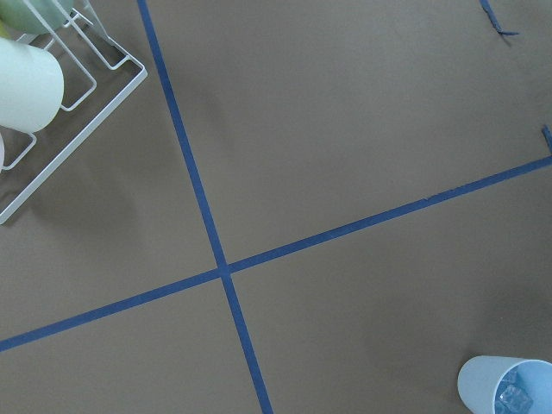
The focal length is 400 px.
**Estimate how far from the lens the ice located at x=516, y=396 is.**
386 millimetres

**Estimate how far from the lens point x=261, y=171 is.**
442 millimetres

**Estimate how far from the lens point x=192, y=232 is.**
426 millimetres

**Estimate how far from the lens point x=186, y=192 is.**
433 millimetres

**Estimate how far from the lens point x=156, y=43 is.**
463 millimetres

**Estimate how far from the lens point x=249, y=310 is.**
414 millimetres

